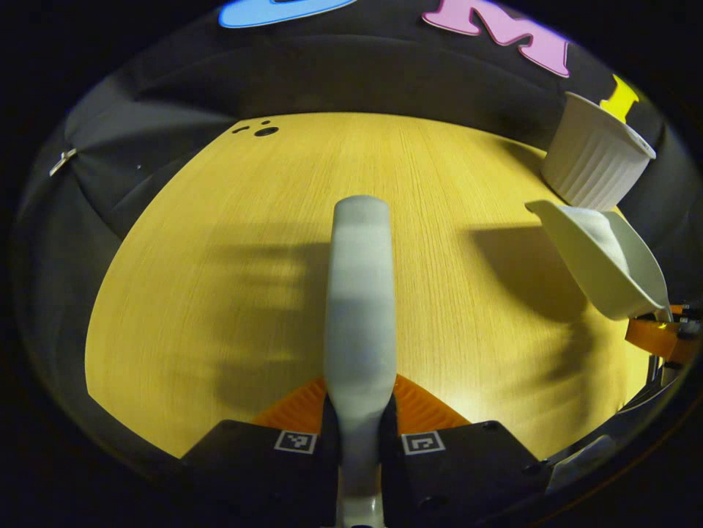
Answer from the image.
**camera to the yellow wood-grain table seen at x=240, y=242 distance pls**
8.4in

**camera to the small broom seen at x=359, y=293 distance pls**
4.5in

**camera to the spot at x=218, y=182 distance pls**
10.7in

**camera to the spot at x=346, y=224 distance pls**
5.3in

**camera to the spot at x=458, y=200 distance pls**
9.7in

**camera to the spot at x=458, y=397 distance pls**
5.3in

